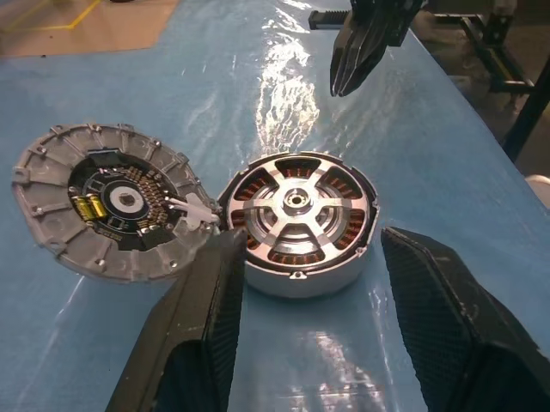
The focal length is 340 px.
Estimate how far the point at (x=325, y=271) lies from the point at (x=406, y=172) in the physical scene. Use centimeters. The distance is about 13.4 cm.
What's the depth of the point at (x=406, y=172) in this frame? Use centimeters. The depth is 25.6 cm.
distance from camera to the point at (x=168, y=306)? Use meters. Around 0.069 m.
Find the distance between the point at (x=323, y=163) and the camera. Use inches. 8.6 in from the camera.
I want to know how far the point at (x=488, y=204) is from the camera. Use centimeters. Estimated at 23.0 cm.
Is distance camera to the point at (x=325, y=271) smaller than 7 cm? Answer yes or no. No
